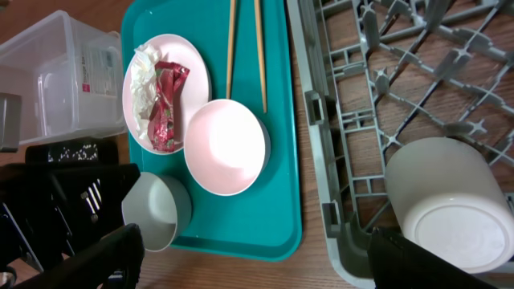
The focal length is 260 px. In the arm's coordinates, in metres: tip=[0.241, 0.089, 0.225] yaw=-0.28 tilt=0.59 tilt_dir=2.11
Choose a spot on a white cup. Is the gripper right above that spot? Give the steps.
White cup: pixel (449, 209)
Spot straight below the gripper: (327, 179)
Offset right in the image ≈ 0.078 m
Offset up in the image ≈ -0.007 m
Image right, in the arm's axes = (cos(yaw), sin(yaw)) = (cos(-0.28), sin(-0.28)) = (0.961, -0.276)
Image up, in the arm's axes = (-sin(yaw), cos(yaw)) = (0.276, 0.961)
Move = offset right · image right + offset up · image up = 0.078 · (0.961, -0.276) + (-0.007) · (0.276, 0.961) = (0.073, -0.028) m
New position = tip + move = (0.241, 0.089) + (0.073, -0.028) = (0.314, 0.061) m
Distance to move = √(0.073² + (-0.028)²) = 0.078 m
Lined up (within 0.02 m)? 0.078 ≥ 0.02, so no
